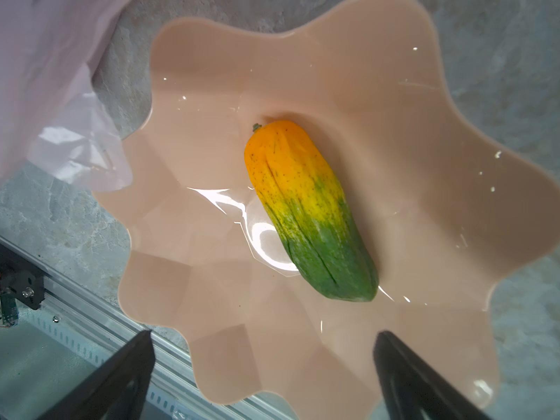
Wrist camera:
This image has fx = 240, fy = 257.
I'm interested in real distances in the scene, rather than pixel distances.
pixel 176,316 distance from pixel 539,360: 0.28 meters
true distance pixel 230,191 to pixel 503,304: 0.22 meters
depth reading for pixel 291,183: 0.13 meters
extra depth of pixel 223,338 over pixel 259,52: 0.08 meters
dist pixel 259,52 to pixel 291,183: 0.06 meters
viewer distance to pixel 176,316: 0.19 meters
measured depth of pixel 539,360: 0.19 meters
